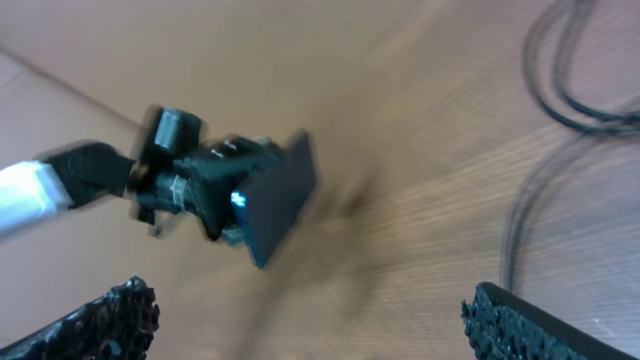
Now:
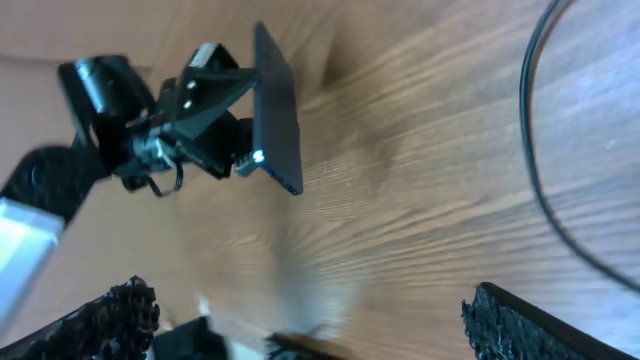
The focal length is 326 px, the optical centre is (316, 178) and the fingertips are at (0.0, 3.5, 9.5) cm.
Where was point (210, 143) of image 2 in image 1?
[218, 198]
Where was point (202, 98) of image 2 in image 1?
[232, 156]
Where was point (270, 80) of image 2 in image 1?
[289, 166]
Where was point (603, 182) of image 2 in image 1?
out of view
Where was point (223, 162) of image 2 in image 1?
[217, 221]
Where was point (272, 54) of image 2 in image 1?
[304, 154]
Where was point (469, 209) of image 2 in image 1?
out of view
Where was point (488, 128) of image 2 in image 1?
[471, 278]
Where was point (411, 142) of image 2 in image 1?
[395, 278]
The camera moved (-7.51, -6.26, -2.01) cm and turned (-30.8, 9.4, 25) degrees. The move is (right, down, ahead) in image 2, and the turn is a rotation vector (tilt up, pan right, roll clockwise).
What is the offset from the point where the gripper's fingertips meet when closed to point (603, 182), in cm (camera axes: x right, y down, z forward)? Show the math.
In image 1: out of view, so can't triangulate
Estimated depth ≈ 21.6 cm
Right of the camera ≈ 19.3 cm
Down from the camera ≈ 0.3 cm
From the fingertips = (right, down, depth) - fingertips = (19.3, 0.3, 21.6) - (0.0, 3.5, 9.5) = (19.3, -3.2, 12.1) cm
Between the fingers? no
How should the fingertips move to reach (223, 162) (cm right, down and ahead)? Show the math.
In image 1: (217, 221)
Lens distortion: small
Corrected for the turn = (217, 221) rotated by (30.8, -9.4, -25) degrees = (141, 98)
Parallax in x = 141 - 223 = -82 px
Pixels from centre = 141 - 316 = -175 px
Depth = (focal length · move right - pixels from centre · move ahead) / parallax = (326 · (-7.51) - (-175) · (-2.01)) / (-82) = (-2448.26 - 351.75) / (-82) = -2800.01 / (-82) = 34.1 cm
Right of the camera = (x - centre x) · depth / focal length = (223 - 316) · 34.1 / 326 = -9.7 cm
Down from the camera = (y - centre y) · depth / focal length = (162 - 178) · 34.1 / 326 = -1.7 cm
From the fingertips = (right, down, depth) - fingertips = (-9.7, -1.7, 34.1) - (0.0, 3.5, 9.5) = (-9.7, -5.2, 24.6) cm
Between the fingers? no
